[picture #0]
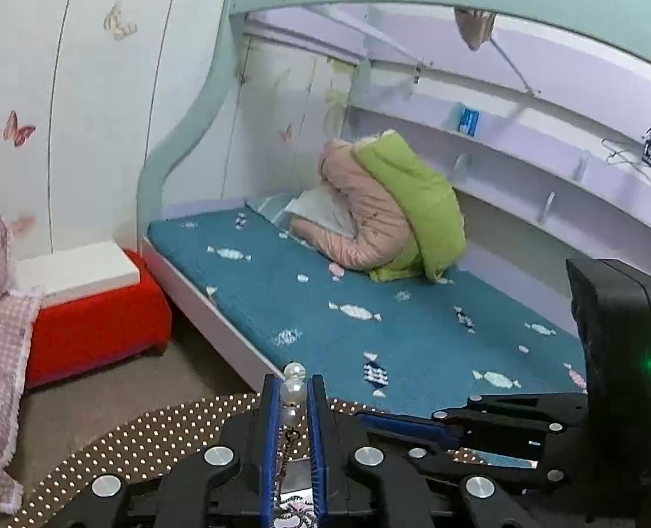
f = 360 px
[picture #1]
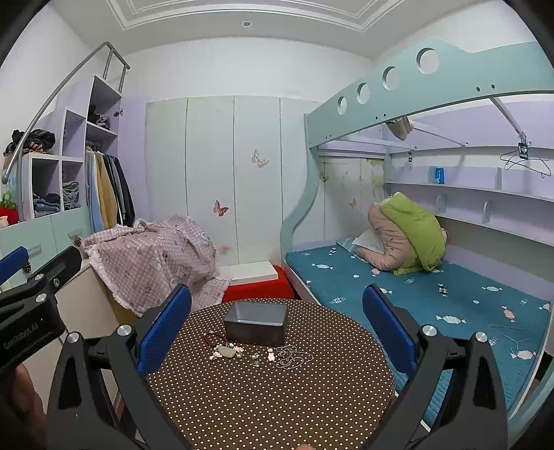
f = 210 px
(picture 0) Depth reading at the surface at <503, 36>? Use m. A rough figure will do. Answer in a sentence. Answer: That's 1.3 m.
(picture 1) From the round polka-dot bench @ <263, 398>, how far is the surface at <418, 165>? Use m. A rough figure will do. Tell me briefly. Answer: About 2.0 m apart.
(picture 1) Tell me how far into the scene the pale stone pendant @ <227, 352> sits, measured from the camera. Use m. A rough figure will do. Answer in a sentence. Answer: That's 0.4 m.
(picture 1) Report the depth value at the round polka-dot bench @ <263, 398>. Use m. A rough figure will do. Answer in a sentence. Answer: The depth is 0.3 m.
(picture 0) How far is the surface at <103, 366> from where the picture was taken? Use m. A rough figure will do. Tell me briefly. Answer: Somewhere near 1.1 m.
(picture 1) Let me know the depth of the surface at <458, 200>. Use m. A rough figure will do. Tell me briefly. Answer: Looks like 1.2 m.
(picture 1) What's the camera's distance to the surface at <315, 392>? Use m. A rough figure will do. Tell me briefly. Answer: Approximately 0.3 m.
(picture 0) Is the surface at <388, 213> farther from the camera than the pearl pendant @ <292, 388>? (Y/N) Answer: Y
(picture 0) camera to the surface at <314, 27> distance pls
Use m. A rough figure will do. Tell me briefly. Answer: About 1.5 m from the camera.
